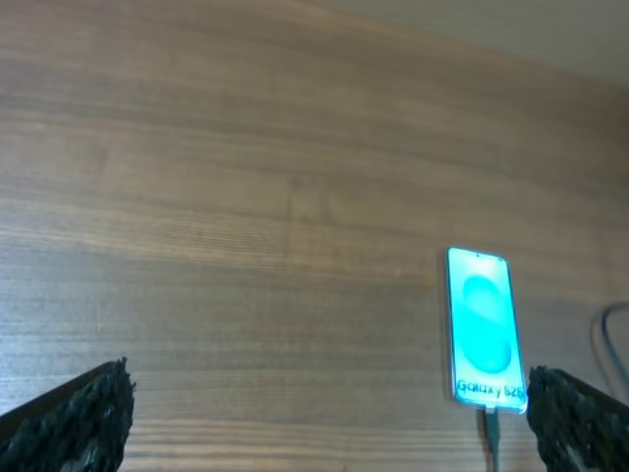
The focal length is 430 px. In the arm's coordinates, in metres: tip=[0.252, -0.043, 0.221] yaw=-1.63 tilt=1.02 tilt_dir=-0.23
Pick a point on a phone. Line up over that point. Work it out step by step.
Phone: at (488, 374)
Where the gripper would land: (244, 457)
Offset right in the picture ≈ 0.200 m
Offset up in the picture ≈ 0.070 m
Picture right, in the arm's axes = (cos(yaw), sin(yaw)) = (cos(-1.63), sin(-1.63)) = (-0.059, -0.998)
Picture up, in the arm's axes = (-sin(yaw), cos(yaw)) = (0.998, -0.059)
Move = offset right × picture right + offset up × picture up = 0.200 × (-0.059, -0.998) + 0.070 × (0.998, -0.059) = (0.058, -0.204) m
Goal = tip + move = (0.252, -0.043) + (0.058, -0.204) = (0.310, -0.247) m
Length of the move = √(0.058² + (-0.204)²) = 0.212 m
Already lined up (within 0.02 m)? 0.212 ≥ 0.02, so no
